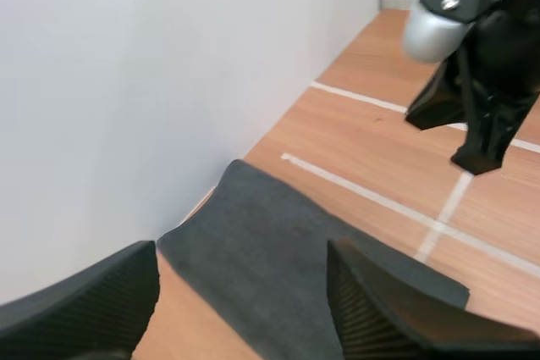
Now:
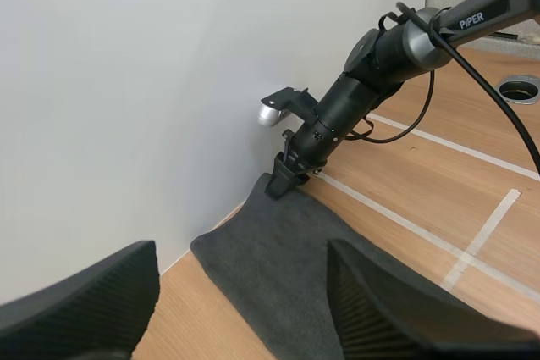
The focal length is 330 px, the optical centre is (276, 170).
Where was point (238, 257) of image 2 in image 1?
[208, 251]
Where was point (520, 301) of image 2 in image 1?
[491, 263]
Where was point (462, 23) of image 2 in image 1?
moved
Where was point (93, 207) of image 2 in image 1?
[35, 219]
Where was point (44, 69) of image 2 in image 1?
out of view
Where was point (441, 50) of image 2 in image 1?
moved
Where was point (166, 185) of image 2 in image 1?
[119, 185]
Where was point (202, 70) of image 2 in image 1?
[143, 55]
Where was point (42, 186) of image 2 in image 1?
out of view
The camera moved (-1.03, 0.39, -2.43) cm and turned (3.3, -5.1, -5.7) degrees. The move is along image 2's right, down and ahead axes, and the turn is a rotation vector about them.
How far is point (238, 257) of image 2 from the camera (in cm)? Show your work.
Same point in image 1: (208, 251)
Lens distortion: small
With the camera's turn undone = (208, 251) rotated by (-3.3, 5.1, 5.7) degrees = (229, 264)
Shift in x = 229 − 238 = -9 px, too small to triangulate
Depth ≈ 46.8 cm
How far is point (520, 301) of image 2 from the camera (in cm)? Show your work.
Same point in image 1: (491, 263)
Lens distortion: small
With the camera's turn undone = (491, 263) rotated by (-3.3, 5.1, 5.7) degrees = (528, 315)
Shift in y = 315 − 301 = 14 px
Pixels from centre = 315 − 170 = 145 px
Depth = (focal length × move down − pixels from centre × move ahead) / shift = (330 × 0.39 − 145 × (-2.43)) / 14 = (128.7 − (-352.35)) / 14 = 481.05 / 14 = 34.4 cm
